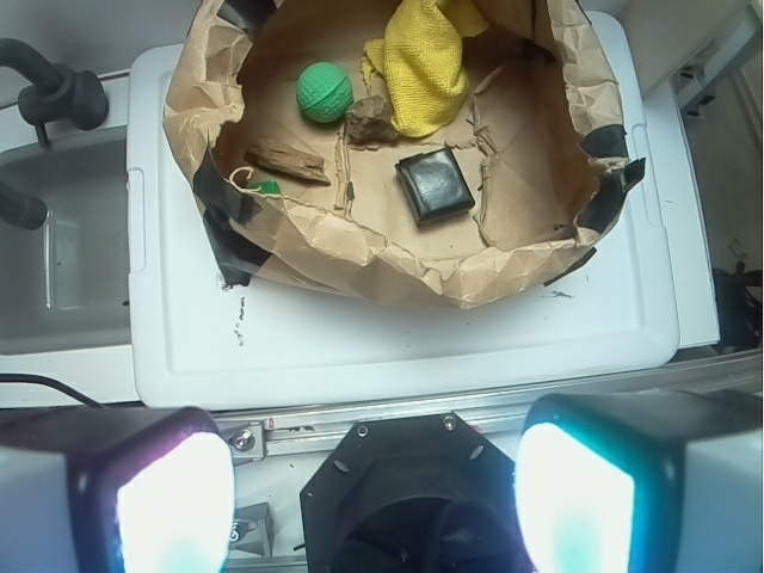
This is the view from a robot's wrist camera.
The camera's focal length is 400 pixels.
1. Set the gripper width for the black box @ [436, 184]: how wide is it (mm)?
41 mm.
